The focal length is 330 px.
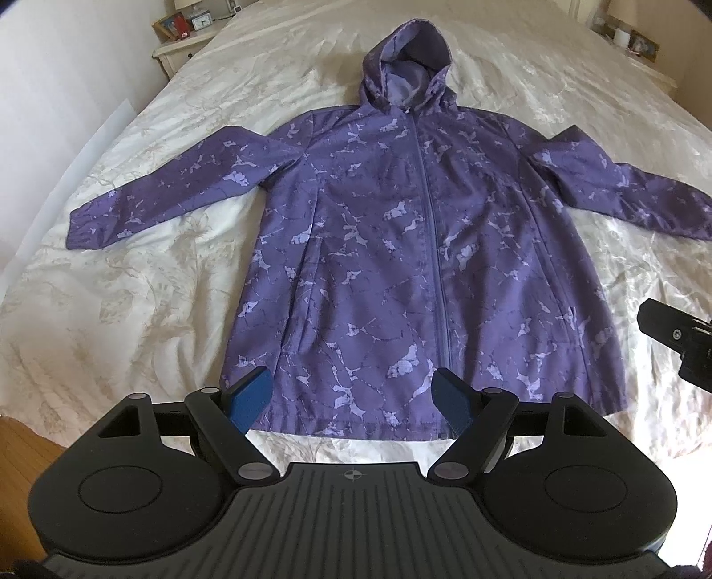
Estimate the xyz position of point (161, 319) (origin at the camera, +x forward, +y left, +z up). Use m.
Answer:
(0.368, 0.245, -0.021)

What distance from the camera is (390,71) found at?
1.872ft

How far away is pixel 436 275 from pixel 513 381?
5.86 inches

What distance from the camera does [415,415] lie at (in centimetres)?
30.0

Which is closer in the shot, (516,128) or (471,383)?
(471,383)

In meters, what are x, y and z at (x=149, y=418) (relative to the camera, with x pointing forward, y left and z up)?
(0.075, 0.057, -0.032)

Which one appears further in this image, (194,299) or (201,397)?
(194,299)

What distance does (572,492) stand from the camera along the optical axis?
47mm

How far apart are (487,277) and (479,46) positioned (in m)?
0.774

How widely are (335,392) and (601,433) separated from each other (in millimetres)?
267

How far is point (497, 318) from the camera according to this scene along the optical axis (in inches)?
13.03

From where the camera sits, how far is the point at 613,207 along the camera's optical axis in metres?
0.374

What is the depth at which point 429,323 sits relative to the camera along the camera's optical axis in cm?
34.3

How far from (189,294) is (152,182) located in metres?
0.253

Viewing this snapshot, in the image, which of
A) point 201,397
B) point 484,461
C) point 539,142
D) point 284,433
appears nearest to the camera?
point 484,461

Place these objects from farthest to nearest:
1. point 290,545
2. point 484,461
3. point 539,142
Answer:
point 539,142
point 484,461
point 290,545

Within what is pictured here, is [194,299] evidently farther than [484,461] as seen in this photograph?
Yes

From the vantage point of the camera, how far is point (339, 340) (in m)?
0.336

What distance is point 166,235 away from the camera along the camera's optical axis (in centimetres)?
42.9

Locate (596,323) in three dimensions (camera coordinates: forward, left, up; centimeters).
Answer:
(31.1, -28.3, -2.4)

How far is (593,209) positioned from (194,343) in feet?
1.900

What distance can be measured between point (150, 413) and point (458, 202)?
0.430m

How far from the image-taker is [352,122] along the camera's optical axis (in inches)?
19.28
